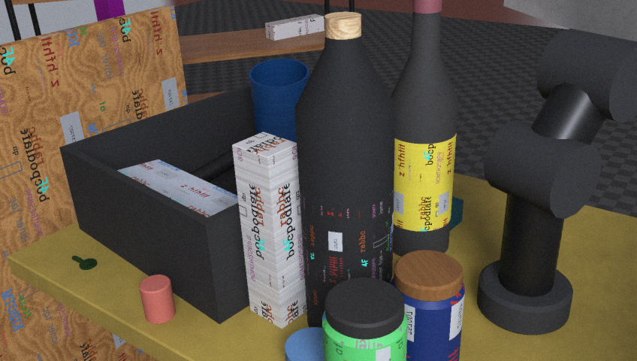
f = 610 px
The camera's distance to the box at x=271, y=226 comes out to 57 centimetres.
Between the point at x=227, y=94 and the point at x=416, y=101, the one closer to the camera is the point at x=416, y=101.
Straight-line distance, the key at x=86, y=262 to the jar at x=431, y=304: 45 centimetres.
The camera is separated from the jar at x=431, y=304 by 51 centimetres.
Between the point at x=5, y=292 and the key at x=86, y=262, the one closer to the camera is the key at x=86, y=262.
When the point at x=147, y=146 and the point at x=357, y=222 are compared by camera distance, the farther is the point at x=147, y=146.
Going straight from the box at x=271, y=226 to the mug at x=277, y=99 covers 30 centimetres.
